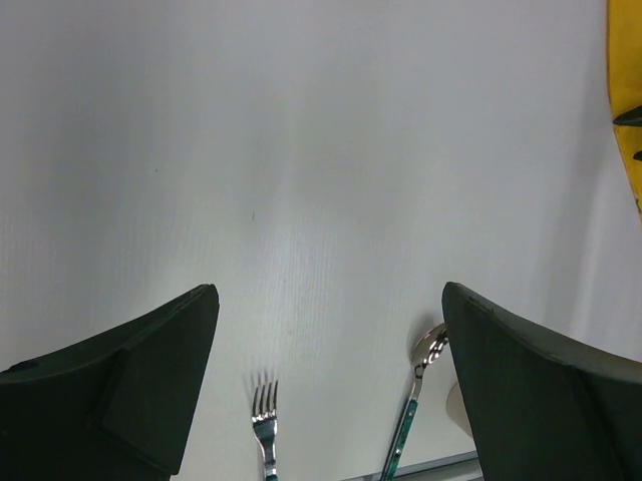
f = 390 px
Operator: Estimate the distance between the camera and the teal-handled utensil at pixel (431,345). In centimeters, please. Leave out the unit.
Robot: 43.3
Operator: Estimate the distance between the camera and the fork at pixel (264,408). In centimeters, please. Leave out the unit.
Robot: 37.0
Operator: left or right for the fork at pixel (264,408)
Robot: left
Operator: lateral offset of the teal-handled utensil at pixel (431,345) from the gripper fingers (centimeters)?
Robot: 11.5 right
